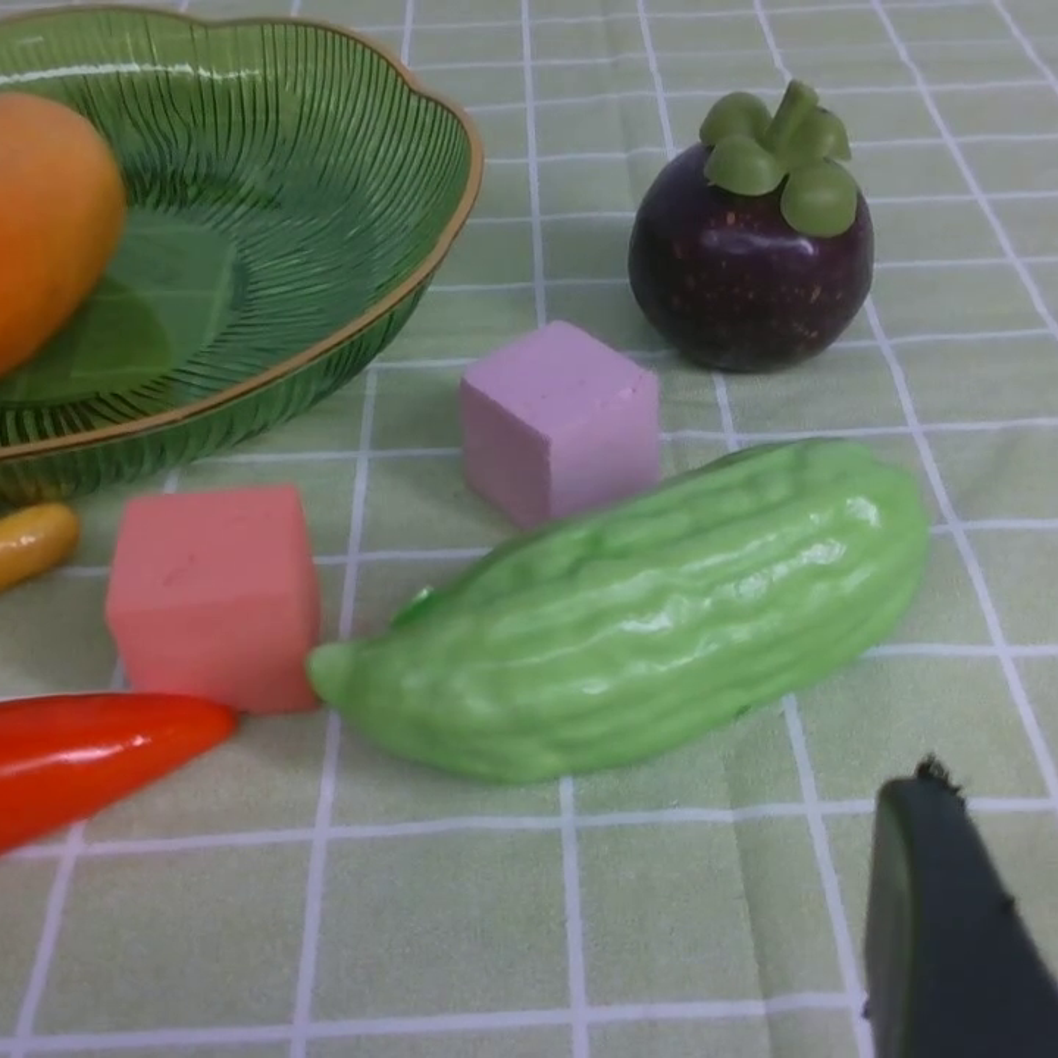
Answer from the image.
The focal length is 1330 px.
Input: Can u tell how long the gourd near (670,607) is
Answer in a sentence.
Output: It comes to about 4.8 inches.
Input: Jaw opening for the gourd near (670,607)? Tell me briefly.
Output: Probably around 1.9 inches.
